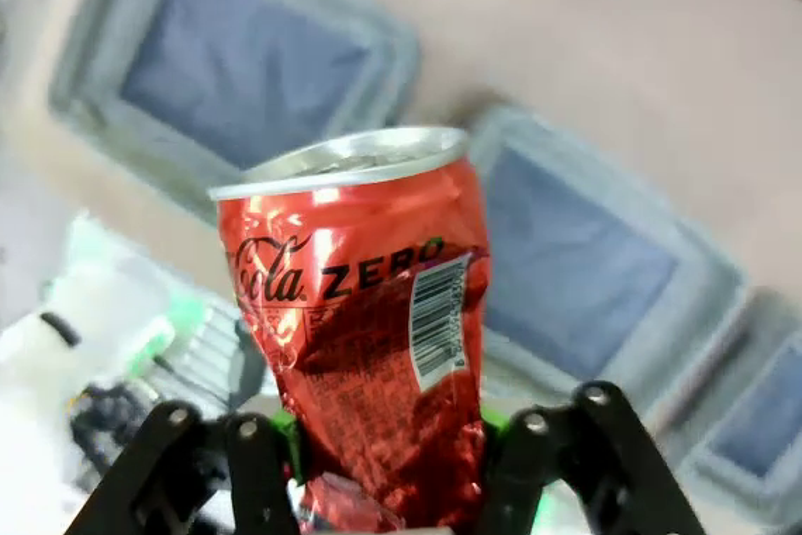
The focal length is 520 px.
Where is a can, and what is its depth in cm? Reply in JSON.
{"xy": [353, 235], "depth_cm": 9.4}
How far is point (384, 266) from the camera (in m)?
0.098
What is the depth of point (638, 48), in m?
0.392
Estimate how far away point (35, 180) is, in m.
1.543
